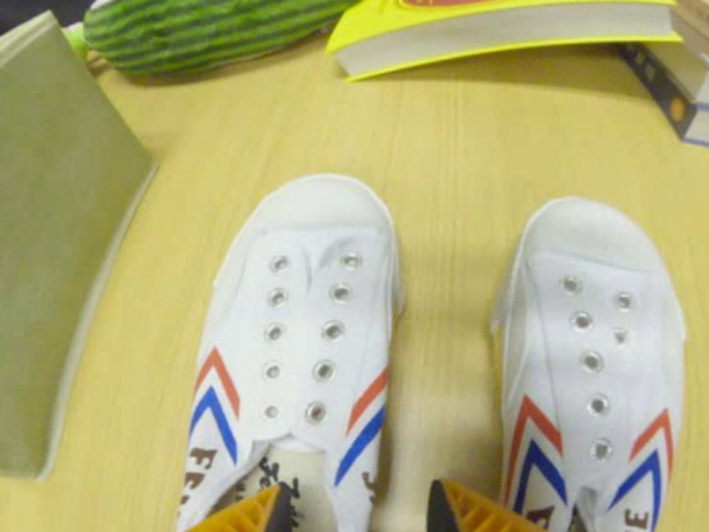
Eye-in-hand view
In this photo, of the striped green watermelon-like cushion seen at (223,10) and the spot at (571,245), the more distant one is the striped green watermelon-like cushion seen at (223,10).
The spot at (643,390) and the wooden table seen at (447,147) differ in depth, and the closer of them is the spot at (643,390).
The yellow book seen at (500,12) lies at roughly 10 inches from the camera.
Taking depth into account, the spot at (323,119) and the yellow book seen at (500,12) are 7 inches apart.
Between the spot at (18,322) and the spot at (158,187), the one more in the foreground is the spot at (18,322).
